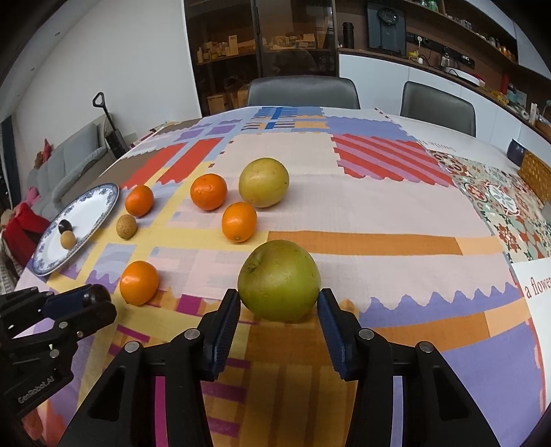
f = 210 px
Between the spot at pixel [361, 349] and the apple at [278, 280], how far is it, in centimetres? Close to 5.2 centimetres.
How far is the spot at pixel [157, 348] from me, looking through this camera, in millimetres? I'd estimate 69 millimetres.
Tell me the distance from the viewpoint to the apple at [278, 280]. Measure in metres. Estimated at 0.104 metres.
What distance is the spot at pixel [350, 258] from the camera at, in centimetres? 16.4 centimetres.
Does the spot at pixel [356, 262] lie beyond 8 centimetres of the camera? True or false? true
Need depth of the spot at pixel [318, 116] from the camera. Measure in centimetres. Somewhere near 47.3 centimetres.
